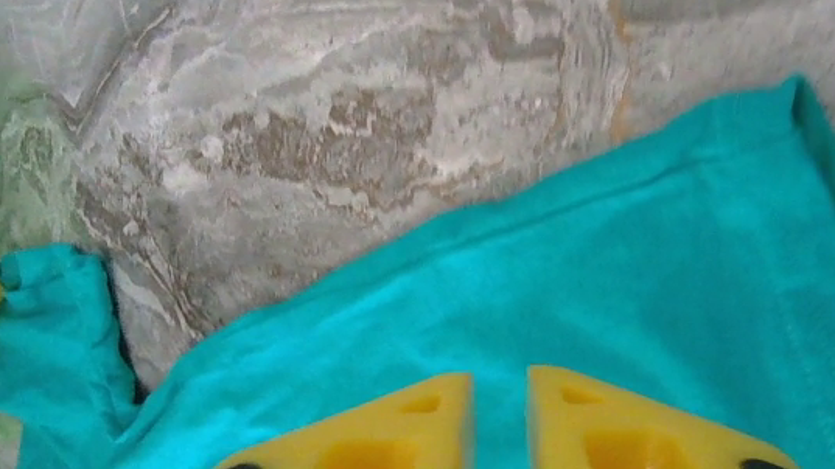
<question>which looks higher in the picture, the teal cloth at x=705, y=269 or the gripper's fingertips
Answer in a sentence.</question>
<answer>The teal cloth at x=705, y=269 is higher in the picture.</answer>
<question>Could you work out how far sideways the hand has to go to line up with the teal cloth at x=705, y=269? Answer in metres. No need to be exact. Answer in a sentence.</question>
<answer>Compared with the fingertips, the teal cloth at x=705, y=269 sits off to the side by 0.05 m to the right.</answer>
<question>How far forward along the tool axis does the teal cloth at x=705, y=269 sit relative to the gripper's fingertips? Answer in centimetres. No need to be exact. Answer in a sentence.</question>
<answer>For the fingertips to be even with the teal cloth at x=705, y=269, the arm must advance 6 cm.</answer>
